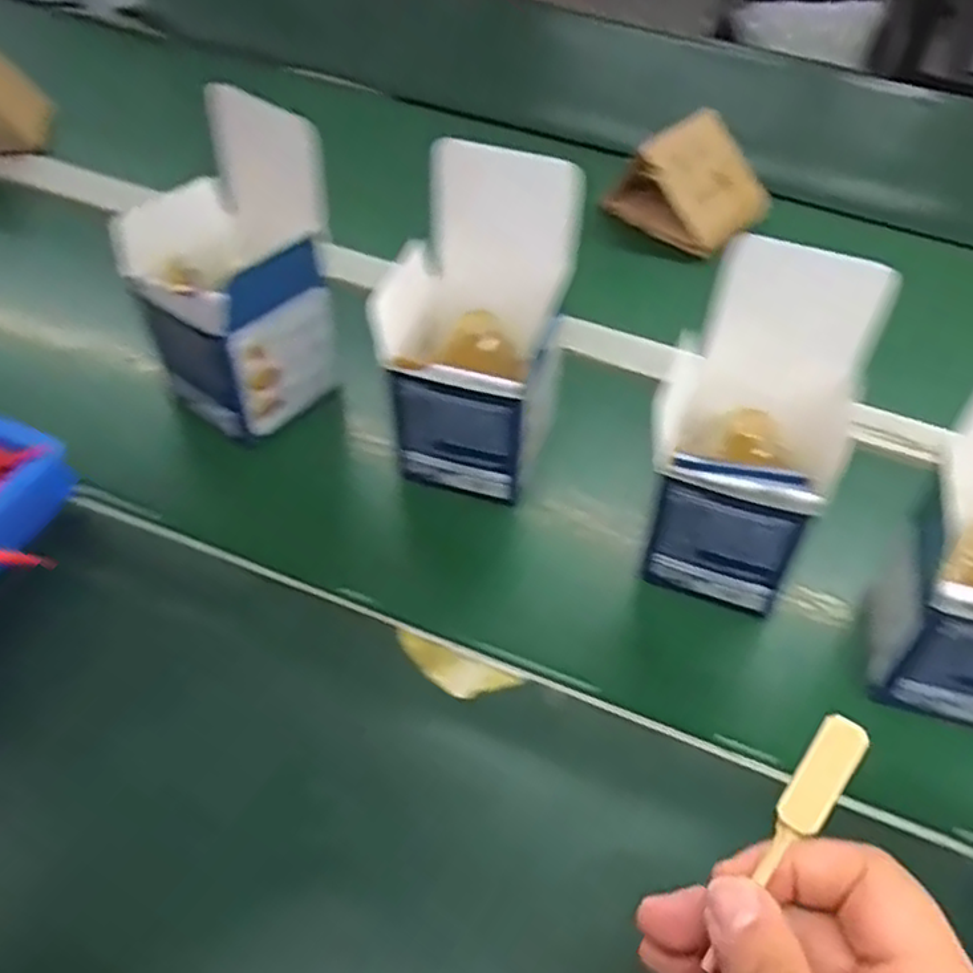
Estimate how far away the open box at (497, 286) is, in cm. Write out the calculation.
Opposite edges: (494, 146), (439, 485)
Actual span ≈ 20.2 cm
Span in the image = √((494 − 439)² + (485 − 146)²) = 343 px
Focal length ≈ 850 px
Depth = focal length × actual span ÷ span in the image = 850 × 20.2 ÷ 343 = 50.1 cm
